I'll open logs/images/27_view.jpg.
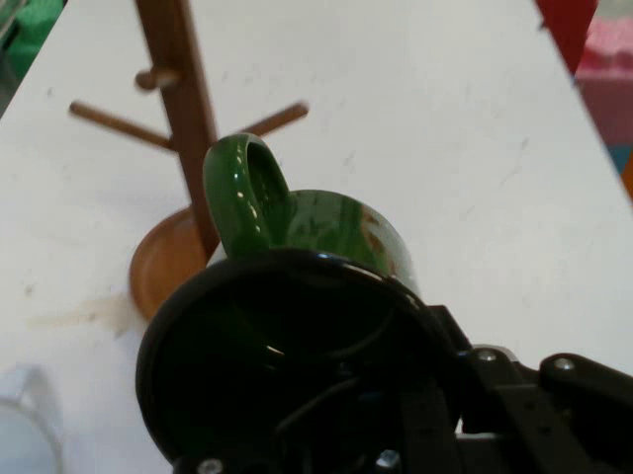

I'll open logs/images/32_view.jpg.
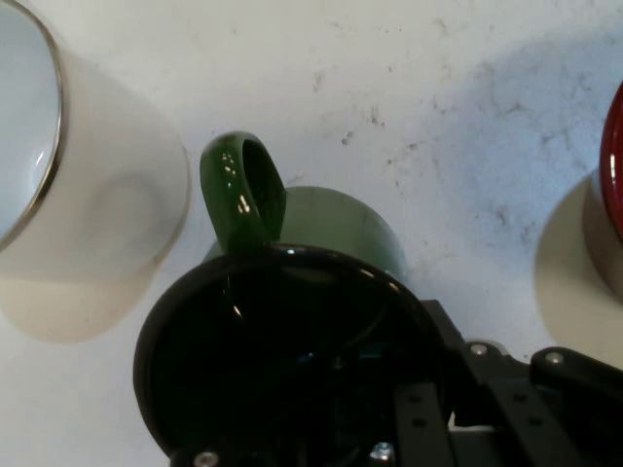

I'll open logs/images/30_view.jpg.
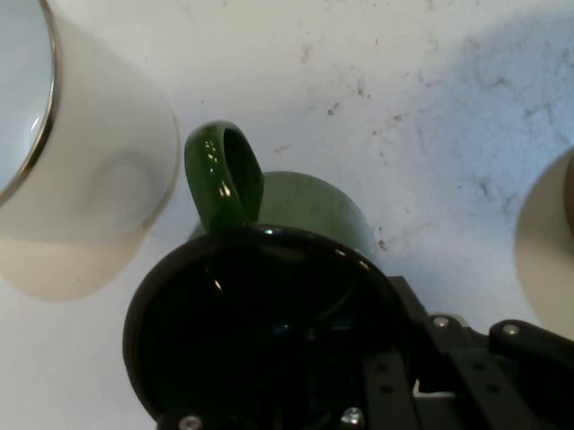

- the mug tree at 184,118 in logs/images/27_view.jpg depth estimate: 0.33 metres
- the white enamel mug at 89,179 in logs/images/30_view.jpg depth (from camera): 0.22 metres
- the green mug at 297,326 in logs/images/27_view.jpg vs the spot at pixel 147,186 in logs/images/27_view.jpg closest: the green mug at 297,326 in logs/images/27_view.jpg
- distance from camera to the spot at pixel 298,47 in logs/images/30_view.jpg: 0.27 metres
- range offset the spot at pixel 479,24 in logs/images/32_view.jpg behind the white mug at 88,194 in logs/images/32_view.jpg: 0.04 metres
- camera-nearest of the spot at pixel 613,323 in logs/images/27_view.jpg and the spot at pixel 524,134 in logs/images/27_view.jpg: the spot at pixel 613,323 in logs/images/27_view.jpg
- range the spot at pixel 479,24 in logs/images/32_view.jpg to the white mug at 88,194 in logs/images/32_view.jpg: 0.18 metres
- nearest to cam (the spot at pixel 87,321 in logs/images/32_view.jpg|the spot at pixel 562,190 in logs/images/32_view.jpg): the spot at pixel 562,190 in logs/images/32_view.jpg
